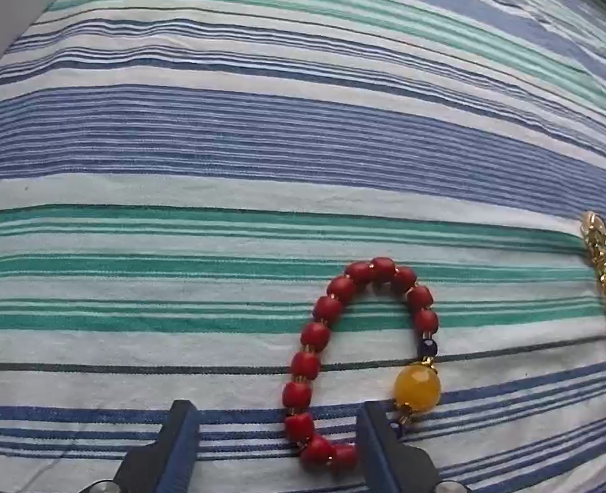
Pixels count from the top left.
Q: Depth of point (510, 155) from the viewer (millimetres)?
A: 210 millimetres or so.
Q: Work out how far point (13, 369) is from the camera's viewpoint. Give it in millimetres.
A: Roughly 110 millimetres from the viewpoint.
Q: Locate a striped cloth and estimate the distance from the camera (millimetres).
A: (211, 141), 166 millimetres
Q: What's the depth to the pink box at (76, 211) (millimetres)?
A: I can't tell, because I don't see any pink box.
